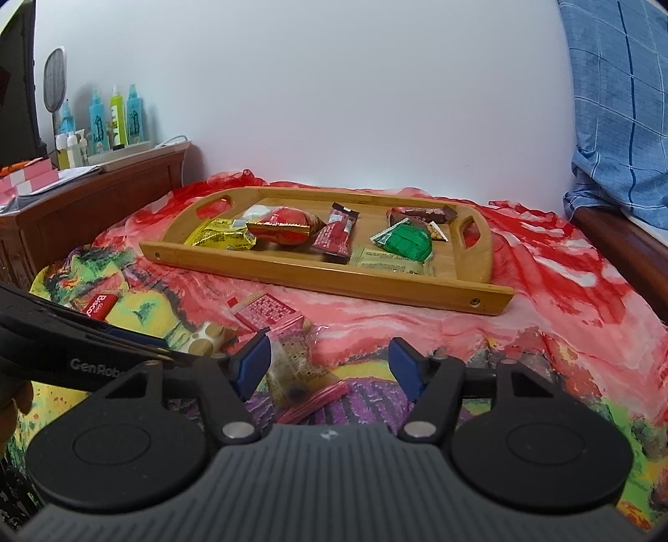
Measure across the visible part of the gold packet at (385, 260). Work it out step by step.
True span ≈ 7.4 cm
Edge pixels: (352, 255), (432, 269)
Span in pixels = √((432 - 352)² + (269 - 255)²) = 81 px
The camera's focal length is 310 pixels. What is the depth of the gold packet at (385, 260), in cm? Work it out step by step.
Depth = focal length · true span / span in pixels = 310 · 7.4 / 81 = 28.3 cm
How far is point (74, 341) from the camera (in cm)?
7.8
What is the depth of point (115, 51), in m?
0.661
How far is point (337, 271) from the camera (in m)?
0.250
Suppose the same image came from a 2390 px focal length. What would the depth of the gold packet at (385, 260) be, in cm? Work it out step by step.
Depth = focal length · true span / span in pixels = 2390 · 7.4 / 81 = 218.3 cm
